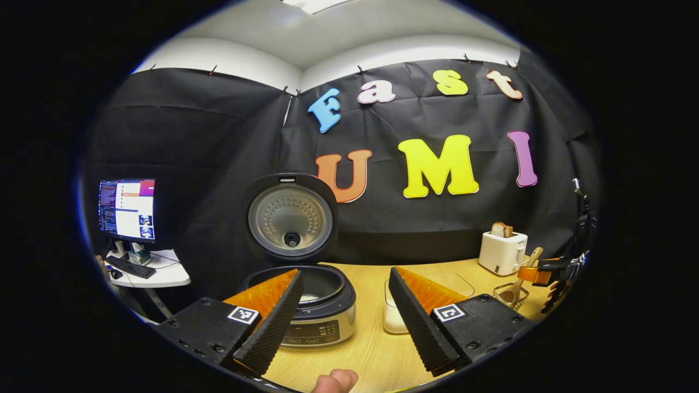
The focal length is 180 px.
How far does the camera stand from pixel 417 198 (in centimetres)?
67.2

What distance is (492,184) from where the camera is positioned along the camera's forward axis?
0.52m

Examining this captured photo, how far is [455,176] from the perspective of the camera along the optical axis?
1.941 ft

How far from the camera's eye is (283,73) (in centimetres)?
126.5

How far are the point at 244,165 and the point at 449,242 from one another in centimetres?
110.8

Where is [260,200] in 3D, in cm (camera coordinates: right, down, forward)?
(-17.8, 0.6, 32.2)

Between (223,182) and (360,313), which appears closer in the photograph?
(360,313)

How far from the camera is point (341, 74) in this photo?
1016 millimetres

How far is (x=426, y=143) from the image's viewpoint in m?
0.65

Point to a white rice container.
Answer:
(392, 319)

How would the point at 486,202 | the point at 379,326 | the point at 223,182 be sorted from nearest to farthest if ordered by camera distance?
1. the point at 379,326
2. the point at 486,202
3. the point at 223,182

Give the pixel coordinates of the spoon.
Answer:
(528, 265)

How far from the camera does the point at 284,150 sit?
1.01 meters

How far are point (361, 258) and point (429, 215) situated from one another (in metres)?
0.38

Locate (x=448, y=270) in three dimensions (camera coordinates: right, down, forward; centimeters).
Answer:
(38.5, 31.6, 53.3)

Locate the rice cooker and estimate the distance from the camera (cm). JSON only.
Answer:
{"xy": [319, 305], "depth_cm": 20.7}

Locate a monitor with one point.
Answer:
(126, 210)

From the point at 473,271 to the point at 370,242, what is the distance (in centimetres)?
47.1

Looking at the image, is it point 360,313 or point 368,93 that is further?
point 368,93

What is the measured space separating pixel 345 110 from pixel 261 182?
790 mm

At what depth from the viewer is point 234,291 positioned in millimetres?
680
